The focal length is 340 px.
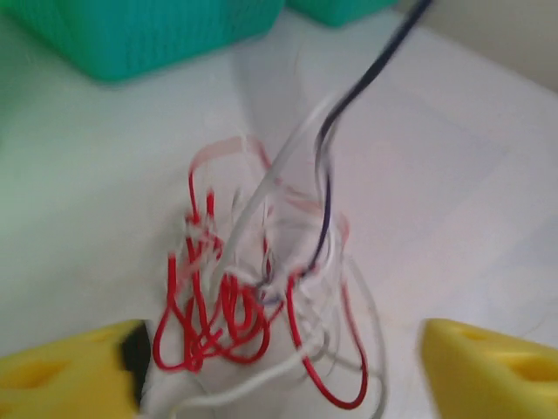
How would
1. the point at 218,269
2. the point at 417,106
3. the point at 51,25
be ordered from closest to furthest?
the point at 218,269
the point at 51,25
the point at 417,106

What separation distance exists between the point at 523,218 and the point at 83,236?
0.986 ft

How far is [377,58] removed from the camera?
370mm

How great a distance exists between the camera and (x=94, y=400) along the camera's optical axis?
70mm

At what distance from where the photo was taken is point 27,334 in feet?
0.459

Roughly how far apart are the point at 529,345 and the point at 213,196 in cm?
16.7

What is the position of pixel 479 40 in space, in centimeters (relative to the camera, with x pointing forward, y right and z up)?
(50.1, 29.5, 24.8)

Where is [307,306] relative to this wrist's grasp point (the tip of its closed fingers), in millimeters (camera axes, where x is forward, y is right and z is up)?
(83, 13, -15)

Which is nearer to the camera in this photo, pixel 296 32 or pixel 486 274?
pixel 486 274

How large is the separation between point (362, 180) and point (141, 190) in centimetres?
14.8

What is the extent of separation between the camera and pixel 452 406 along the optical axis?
79 millimetres

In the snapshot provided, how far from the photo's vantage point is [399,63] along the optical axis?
0.383 metres

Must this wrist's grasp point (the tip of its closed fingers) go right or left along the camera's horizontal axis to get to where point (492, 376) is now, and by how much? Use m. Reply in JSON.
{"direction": "right", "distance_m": 0.039}

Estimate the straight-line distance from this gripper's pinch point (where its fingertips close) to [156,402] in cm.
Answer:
7.8

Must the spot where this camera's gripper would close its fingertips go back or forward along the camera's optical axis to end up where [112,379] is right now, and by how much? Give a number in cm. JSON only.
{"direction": "back", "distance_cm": 1.7}

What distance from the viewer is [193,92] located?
265 mm

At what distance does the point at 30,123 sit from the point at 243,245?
6.02 inches

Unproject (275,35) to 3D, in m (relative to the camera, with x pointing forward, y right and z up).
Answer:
(0.356, -0.005, 0.181)

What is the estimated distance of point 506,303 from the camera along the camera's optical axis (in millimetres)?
207

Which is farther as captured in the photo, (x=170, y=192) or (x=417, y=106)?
(x=417, y=106)

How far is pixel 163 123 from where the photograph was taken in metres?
0.236

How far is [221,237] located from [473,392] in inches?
5.58

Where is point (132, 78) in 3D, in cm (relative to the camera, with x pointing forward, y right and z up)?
(25.3, -10.9, 9.7)

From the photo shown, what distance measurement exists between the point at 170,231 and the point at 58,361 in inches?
4.55

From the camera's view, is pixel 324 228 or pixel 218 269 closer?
pixel 218 269

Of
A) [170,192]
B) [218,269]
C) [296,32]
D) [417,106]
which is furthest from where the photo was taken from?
[296,32]

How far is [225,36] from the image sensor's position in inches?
11.61
